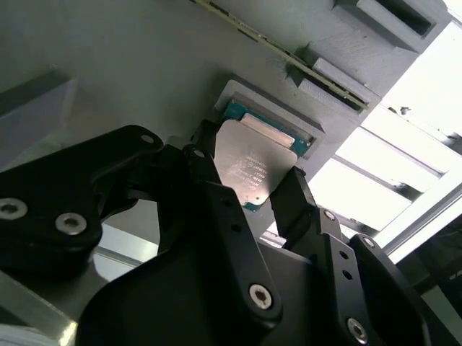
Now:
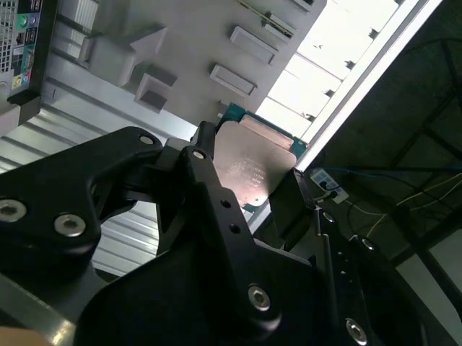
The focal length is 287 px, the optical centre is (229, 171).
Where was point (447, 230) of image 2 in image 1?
out of view
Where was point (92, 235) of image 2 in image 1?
on the gripper
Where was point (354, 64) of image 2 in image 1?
out of view
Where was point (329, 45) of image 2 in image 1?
[425, 111]
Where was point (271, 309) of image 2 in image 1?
on the gripper
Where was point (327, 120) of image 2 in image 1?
[398, 235]
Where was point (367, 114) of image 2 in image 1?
hidden
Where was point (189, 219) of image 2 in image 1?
on the gripper
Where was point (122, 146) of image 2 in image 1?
on the gripper
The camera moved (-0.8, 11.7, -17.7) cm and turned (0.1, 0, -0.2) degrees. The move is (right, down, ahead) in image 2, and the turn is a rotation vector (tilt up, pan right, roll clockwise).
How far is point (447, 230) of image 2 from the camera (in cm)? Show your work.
Same point in image 1: out of view, so can't triangulate
Depth ≈ 118.8 cm
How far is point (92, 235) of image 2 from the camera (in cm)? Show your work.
Same point in image 1: it moves with the camera, so can't triangulate
Depth ≈ 6.1 cm
